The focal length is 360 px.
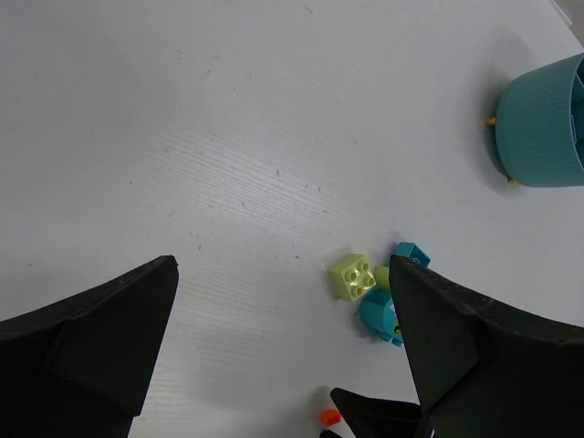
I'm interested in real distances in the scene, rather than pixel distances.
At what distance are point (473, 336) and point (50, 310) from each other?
0.336 ft

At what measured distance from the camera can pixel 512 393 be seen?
66 millimetres

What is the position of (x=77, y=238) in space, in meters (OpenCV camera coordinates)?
(-0.139, 0.009, 0.227)

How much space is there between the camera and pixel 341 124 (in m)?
0.331

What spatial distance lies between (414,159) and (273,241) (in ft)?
0.616

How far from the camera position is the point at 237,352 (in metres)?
0.284

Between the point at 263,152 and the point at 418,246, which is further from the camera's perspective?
the point at 418,246

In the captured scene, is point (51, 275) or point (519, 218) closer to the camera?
point (51, 275)

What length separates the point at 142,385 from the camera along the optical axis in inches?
4.65

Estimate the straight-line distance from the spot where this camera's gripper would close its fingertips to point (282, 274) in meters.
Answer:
0.156

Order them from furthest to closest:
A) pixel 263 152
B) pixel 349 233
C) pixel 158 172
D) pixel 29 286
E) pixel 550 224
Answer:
pixel 550 224, pixel 349 233, pixel 263 152, pixel 158 172, pixel 29 286

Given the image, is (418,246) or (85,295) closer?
(85,295)

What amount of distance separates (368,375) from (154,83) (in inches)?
12.60

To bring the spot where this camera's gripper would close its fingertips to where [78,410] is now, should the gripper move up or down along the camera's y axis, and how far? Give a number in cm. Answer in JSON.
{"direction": "down", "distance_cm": 2.8}

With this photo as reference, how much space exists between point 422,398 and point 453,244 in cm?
33.6

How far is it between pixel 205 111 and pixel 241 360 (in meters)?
0.196

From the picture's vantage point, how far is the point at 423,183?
38.8cm

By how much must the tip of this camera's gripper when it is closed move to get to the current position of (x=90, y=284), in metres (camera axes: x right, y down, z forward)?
(-0.127, 0.023, 0.081)

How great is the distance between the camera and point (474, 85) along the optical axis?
0.433 meters

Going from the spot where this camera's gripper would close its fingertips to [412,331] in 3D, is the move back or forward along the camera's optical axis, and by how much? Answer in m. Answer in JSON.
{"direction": "back", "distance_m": 0.028}

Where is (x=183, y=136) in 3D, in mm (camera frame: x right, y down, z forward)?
(-81, -64, 259)

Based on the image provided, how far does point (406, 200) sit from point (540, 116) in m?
0.174

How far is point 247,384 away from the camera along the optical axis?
288 millimetres

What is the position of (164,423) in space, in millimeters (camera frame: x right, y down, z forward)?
(-94, 145, 256)

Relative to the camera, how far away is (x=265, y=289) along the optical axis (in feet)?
0.968

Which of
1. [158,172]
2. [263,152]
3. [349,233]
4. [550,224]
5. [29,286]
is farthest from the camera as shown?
[550,224]

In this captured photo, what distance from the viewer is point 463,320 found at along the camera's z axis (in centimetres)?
8.5
